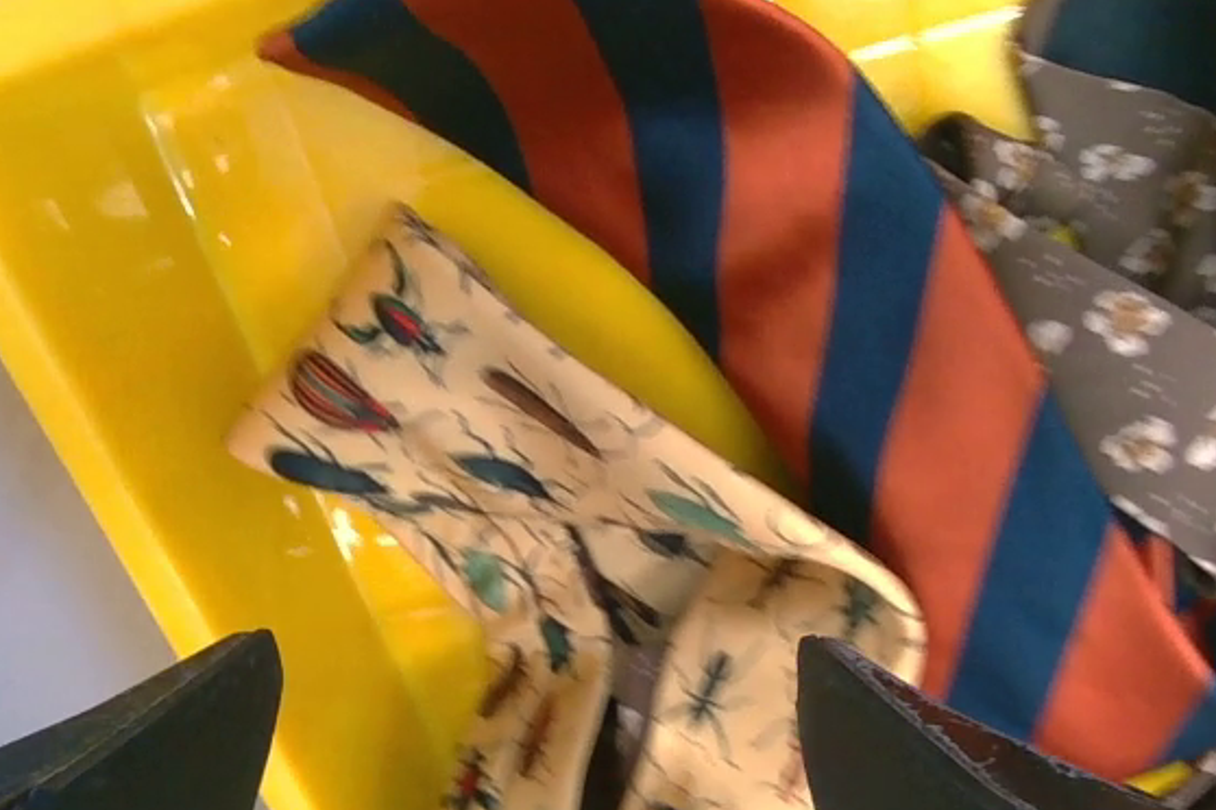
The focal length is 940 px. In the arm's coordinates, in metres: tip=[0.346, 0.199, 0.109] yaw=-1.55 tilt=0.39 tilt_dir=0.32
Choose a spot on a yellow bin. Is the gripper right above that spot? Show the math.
Yellow bin: pixel (149, 183)
Where the gripper would land: (574, 503)
Offset right in the image: about -0.096 m
Offset up in the image: about 0.057 m
Image right, in the arm's axes = (cos(yaw), sin(yaw)) = (cos(-1.55), sin(-1.55)) = (0.021, -1.000)
Image up, in the arm's axes = (-sin(yaw), cos(yaw)) = (1.000, 0.021)
Move = offset right * image right + offset up * image up = -0.096 * (0.021, -1.000) + 0.057 * (1.000, 0.021) = (0.055, 0.097) m
Target = tip + move = (0.346, 0.199) + (0.055, 0.097) = (0.401, 0.296) m
Distance to move = sqrt(0.055^2 + 0.097^2) = 0.112 m
Lined up (within 0.02 m)? 0.112 >= 0.02, so no
